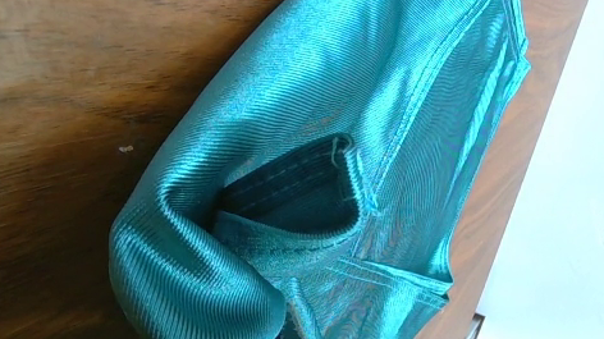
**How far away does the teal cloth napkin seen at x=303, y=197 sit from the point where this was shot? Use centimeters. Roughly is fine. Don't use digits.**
Eleven centimetres

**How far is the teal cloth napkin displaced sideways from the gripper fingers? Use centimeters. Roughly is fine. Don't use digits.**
One centimetre right

